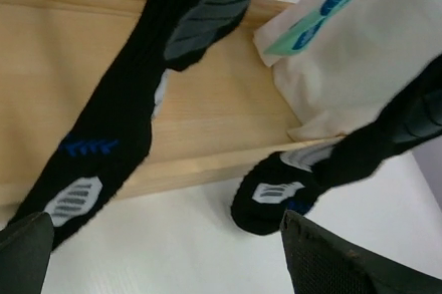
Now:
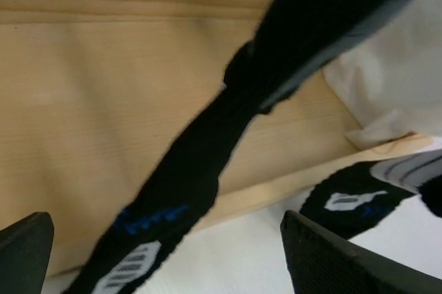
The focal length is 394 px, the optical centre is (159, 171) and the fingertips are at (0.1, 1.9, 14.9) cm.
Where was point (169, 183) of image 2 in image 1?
[99, 115]
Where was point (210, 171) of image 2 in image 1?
[139, 115]
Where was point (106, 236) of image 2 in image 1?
[52, 157]
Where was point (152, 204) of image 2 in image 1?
[88, 131]
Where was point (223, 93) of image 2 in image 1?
[136, 36]
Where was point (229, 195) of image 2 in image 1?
[168, 162]
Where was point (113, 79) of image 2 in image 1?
[80, 60]
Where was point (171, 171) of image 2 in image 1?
[99, 103]
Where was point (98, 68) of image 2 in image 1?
[69, 49]
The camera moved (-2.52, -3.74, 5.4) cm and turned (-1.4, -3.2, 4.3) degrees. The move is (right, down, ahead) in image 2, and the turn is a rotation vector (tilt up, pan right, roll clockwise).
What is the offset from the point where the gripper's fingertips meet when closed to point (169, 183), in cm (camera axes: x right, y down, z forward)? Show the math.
Match in image 1: (99, 115)
Lens distortion: small
Corrected for the turn = (99, 115) rotated by (1.4, 3.2, -4.3) degrees = (117, 109)
Shift in y = 109 - 183 = -74 px
Pixels from centre = 109 - 171 = -62 px
Depth = (focal length * move down - pixels from centre * move ahead) / shift = (394 * (-3.74) - (-62) * 5.4) / (-74) = (-1473.56 - (-334.8)) / (-74) = -1138.76 / (-74) = 15.4 cm
Right of the camera = (x - centre x) * depth / focal length = (169 - 159) * 15.4 / 394 = 0.4 cm
Down from the camera = (y - centre y) * depth / focal length = (183 - 171) * 15.4 / 394 = 0.5 cm
From the fingertips = (right, down, depth) - fingertips = (0.4, 0.5, 15.4) - (0.1, 1.9, 14.9) = (0.3, -1.4, 0.5) cm
Between the fingers? maybe
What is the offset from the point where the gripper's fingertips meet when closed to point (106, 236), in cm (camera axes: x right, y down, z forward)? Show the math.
Match in image 1: (52, 157)
Lens distortion: small
Corrected for the turn = (52, 157) rotated by (1.4, 3.2, -4.3) degrees = (74, 155)
Shift in y = 155 - 236 = -81 px
Pixels from centre = 155 - 171 = -16 px
Depth = (focal length * move down - pixels from centre * move ahead) / shift = (394 * (-3.74) - (-16) * 5.4) / (-81) = (-1473.56 - (-86.4)) / (-81) = -1387.16 / (-81) = 17.1 cm
Right of the camera = (x - centre x) * depth / focal length = (106 - 159) * 17.1 / 394 = -2.3 cm
Down from the camera = (y - centre y) * depth / focal length = (236 - 171) * 17.1 / 394 = 2.8 cm
From the fingertips = (right, down, depth) - fingertips = (-2.3, 2.8, 17.1) - (0.1, 1.9, 14.9) = (-2.4, 0.9, 2.2) cm
Between the fingers? no
